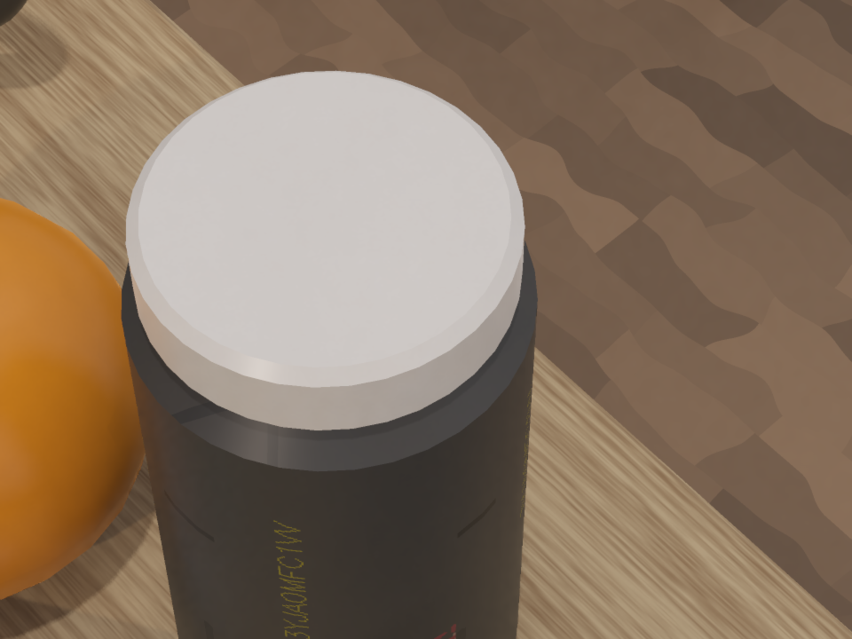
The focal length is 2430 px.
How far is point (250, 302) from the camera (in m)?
0.343
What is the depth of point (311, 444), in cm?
34.9
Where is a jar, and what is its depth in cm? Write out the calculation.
Position in the image: (334, 363)
Edges: (128, 355), (533, 355)
Size in pixels = 533 − 128 = 405 px
Physical size ≈ 6.1 cm
Depth = focal length × physical size ÷ size in pixels = 2430 × 6.1 ÷ 405 = 36.6 cm
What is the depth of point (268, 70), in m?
1.758
